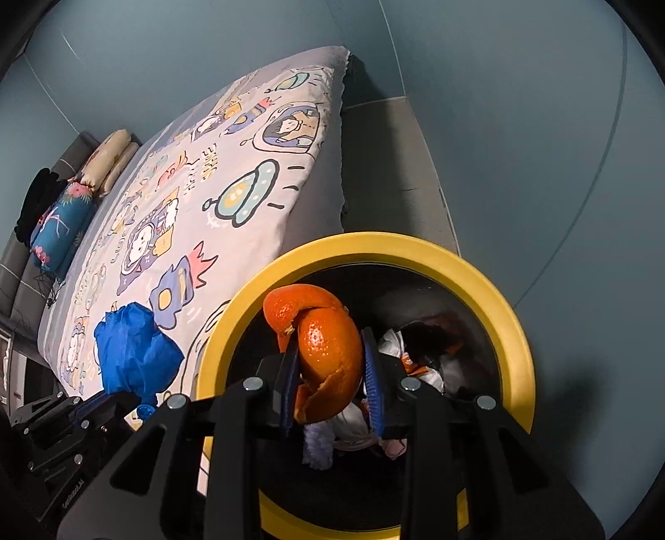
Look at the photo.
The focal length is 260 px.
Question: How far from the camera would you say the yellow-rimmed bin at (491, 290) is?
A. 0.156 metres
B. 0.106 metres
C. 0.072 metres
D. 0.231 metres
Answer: A. 0.156 metres

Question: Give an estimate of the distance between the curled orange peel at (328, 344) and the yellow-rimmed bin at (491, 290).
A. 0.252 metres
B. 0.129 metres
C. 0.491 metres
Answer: B. 0.129 metres

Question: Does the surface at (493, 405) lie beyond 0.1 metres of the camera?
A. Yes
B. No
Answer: B. No

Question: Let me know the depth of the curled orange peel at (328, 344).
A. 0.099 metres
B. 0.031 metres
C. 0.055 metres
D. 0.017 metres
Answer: A. 0.099 metres

